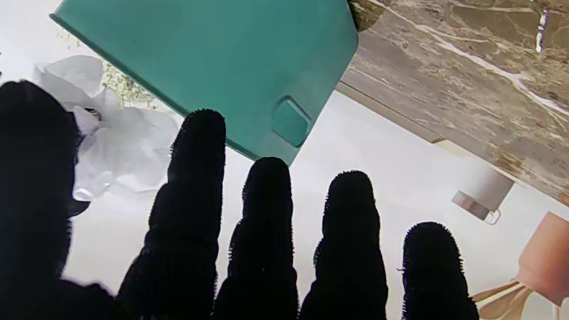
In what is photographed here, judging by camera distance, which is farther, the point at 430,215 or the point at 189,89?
the point at 430,215

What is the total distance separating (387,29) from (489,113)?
0.418 feet

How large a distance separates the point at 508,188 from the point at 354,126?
0.742 feet

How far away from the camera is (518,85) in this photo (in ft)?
0.981

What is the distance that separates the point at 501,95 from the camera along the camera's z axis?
1.082ft

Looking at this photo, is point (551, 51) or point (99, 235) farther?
point (99, 235)

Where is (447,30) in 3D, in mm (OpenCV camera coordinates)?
(111, -90, 281)

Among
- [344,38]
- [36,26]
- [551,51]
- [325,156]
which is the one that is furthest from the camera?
[36,26]

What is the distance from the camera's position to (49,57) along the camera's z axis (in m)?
0.762

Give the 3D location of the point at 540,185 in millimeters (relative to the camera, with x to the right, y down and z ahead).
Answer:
(276, 26, 471)

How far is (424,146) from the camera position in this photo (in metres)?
0.628

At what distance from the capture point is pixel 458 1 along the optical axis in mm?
241

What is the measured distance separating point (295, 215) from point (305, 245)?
1.83 inches

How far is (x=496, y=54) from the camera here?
0.276 m

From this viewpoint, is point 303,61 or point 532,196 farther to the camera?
point 532,196

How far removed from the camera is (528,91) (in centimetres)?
29.8

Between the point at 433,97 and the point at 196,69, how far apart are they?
0.263 m

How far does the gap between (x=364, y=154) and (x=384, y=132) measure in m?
0.047

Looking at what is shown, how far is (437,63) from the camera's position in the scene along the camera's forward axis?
33.8 centimetres

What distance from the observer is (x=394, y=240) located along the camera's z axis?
61.0 centimetres

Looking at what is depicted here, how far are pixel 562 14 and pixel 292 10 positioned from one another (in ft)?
0.482

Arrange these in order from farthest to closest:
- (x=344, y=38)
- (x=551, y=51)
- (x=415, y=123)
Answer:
(x=415, y=123) → (x=344, y=38) → (x=551, y=51)

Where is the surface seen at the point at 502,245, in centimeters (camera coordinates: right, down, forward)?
(29.3, 11.5, 58.8)
